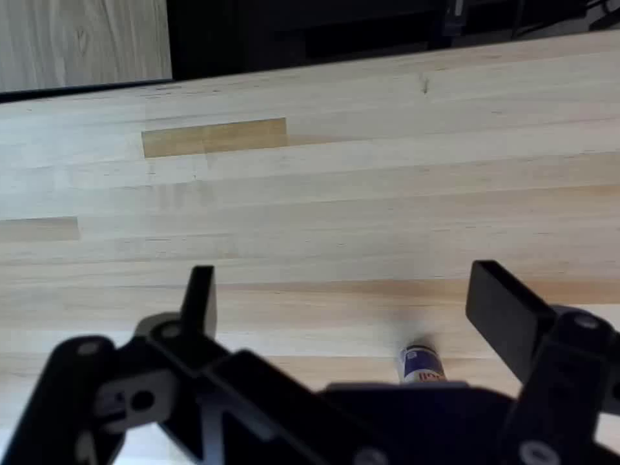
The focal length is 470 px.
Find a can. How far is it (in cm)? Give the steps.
Location: (419, 360)
Edges: (398, 364), (440, 362)
Span in the image = √((440 - 398)² + (364 - 362)²) = 42 px
Physical span ≈ 4.9 cm
Depth = focal length × physical span / span in the image = 470 × 4.9 / 42 = 54.8 cm
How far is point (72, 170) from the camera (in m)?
0.644
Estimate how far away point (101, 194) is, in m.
0.641
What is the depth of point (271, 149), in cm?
57.8
